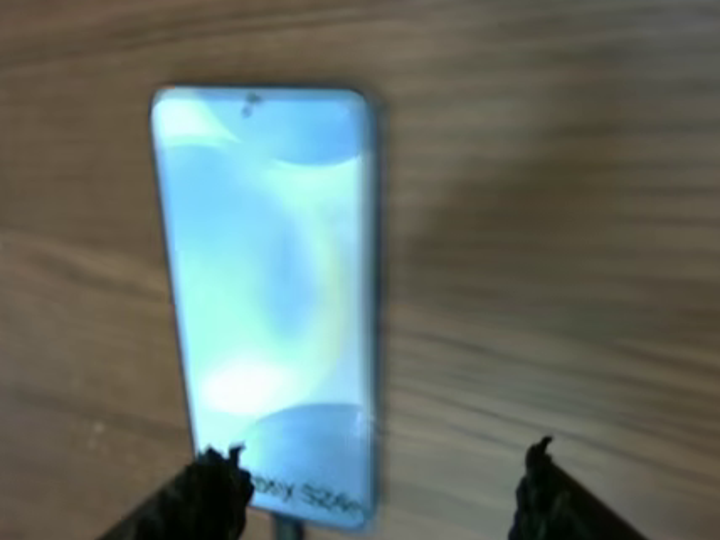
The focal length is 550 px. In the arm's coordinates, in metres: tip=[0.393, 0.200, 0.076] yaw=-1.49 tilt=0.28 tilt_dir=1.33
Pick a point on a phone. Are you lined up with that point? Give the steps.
Phone: at (264, 148)
Where the gripper would land: (457, 308)
Gap right in the image ≈ -0.057 m
Gap up in the image ≈ 0.049 m
Image right, in the arm's axes = (cos(yaw), sin(yaw)) = (cos(-1.49), sin(-1.49)) = (0.081, -0.997)
Image up, in the arm's axes = (-sin(yaw), cos(yaw)) = (0.997, 0.081)
Move = gap right × image right + gap up × image up = -0.057 × (0.081, -0.997) + 0.049 × (0.997, 0.081) = (0.044, 0.061) m
Goal = tip + move = (0.393, 0.200) + (0.044, 0.061) = (0.437, 0.261) m
Length of the move = √(0.044² + 0.061²) = 0.075 m
Lined up (within 0.02 m)? 0.075 ≥ 0.02, so no
